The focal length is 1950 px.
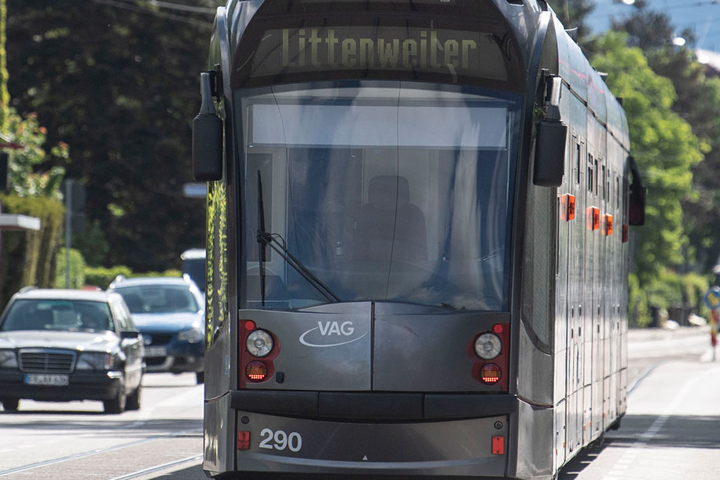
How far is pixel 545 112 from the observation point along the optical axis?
38.4 feet

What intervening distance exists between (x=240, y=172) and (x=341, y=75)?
84cm

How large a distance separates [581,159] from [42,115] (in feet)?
132

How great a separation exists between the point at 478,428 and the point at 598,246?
4.70 metres

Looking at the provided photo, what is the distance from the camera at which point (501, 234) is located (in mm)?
11598

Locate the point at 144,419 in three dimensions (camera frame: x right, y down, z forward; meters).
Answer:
(-2.60, 2.15, 23.54)

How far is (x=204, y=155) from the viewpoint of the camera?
1136cm

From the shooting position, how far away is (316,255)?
11.5 m

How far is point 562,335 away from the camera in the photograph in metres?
12.7

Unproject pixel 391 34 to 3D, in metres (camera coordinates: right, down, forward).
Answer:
(0.19, -1.23, 11.66)

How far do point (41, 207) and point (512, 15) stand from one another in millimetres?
27476

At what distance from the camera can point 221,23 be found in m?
11.8

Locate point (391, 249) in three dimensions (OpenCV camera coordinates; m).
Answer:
(0.18, 0.05, 11.49)

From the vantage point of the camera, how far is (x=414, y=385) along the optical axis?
37.1 feet

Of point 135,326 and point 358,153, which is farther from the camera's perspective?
point 135,326

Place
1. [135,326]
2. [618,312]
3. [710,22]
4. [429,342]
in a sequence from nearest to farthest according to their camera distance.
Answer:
[429,342] < [618,312] < [135,326] < [710,22]

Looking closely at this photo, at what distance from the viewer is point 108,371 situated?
2366cm

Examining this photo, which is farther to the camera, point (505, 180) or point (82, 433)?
point (82, 433)

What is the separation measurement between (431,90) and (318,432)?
7.04ft

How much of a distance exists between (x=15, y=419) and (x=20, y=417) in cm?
41

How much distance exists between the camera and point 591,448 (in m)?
18.9

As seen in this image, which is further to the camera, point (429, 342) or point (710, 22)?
point (710, 22)

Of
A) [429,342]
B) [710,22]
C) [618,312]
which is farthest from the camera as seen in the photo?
[710,22]
